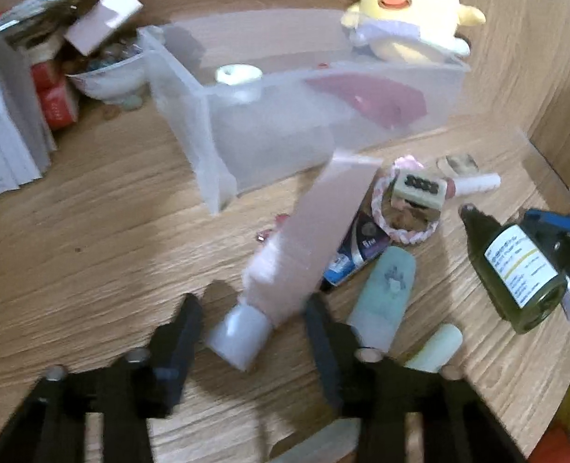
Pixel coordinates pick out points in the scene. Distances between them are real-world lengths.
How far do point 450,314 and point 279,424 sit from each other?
0.349ft

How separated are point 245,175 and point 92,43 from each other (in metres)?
0.202

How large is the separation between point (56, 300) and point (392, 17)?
1.438ft

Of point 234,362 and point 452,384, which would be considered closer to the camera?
point 452,384

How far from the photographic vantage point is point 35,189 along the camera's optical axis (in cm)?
16.2

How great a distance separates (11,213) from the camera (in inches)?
5.77

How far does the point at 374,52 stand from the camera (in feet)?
0.942

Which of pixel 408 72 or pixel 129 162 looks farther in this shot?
pixel 129 162

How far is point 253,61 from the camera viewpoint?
0.254m

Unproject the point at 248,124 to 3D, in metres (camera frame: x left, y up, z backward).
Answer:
(0.016, 0.051, -0.128)

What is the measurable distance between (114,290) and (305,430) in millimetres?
116

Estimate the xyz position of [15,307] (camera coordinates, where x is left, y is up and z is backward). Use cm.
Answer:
(16.0, -4.8, -10.9)

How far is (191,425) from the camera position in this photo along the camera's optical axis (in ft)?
0.316

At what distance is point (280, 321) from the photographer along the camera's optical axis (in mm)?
122

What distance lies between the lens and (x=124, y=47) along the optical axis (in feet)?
0.627

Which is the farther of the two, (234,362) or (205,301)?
(205,301)

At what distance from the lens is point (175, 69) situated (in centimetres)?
11.3

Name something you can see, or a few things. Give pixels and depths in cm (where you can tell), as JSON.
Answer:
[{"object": "green bottle", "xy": [510, 268]}, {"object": "soft pink squeeze tube", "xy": [301, 245], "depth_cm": 13.7}, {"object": "worktop", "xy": [69, 231], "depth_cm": 14.5}]
